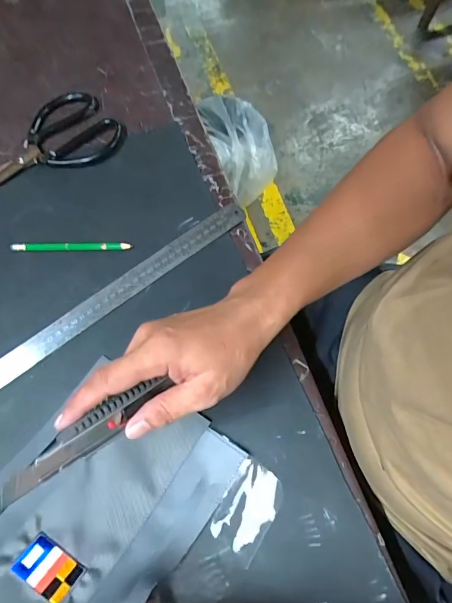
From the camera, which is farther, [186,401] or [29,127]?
[29,127]

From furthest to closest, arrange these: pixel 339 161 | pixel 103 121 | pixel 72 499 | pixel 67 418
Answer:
pixel 339 161 > pixel 103 121 > pixel 72 499 > pixel 67 418

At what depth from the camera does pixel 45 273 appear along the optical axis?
42.5 centimetres

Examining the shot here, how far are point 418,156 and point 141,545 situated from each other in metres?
0.41

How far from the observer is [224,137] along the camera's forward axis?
1343mm

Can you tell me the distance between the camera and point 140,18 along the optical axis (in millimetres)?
631

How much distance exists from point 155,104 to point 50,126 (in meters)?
0.15

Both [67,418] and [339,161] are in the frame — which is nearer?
[67,418]

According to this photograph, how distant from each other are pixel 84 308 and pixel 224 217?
19.1 centimetres

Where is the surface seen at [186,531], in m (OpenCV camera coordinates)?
(-0.034, 0.200, 0.308)

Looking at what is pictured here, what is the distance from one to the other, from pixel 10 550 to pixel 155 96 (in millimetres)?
563

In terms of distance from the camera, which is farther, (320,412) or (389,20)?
(389,20)

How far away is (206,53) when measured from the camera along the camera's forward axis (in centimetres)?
193.0

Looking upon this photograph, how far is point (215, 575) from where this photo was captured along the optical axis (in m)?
0.29

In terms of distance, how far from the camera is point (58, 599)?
0.859 ft

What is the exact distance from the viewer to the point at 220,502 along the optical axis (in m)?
0.32

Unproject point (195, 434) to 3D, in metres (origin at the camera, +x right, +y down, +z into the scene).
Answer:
(-0.029, 0.125, 0.342)

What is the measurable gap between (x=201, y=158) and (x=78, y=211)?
16.9cm

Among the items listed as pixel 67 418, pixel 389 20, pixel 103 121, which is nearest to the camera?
pixel 67 418

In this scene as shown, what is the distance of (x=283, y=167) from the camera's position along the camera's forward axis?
1549mm

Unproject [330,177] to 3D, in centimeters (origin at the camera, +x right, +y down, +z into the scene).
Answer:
(39.3, -46.3, 149.9)

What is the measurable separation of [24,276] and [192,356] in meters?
0.27

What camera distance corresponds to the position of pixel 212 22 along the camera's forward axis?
2036 mm
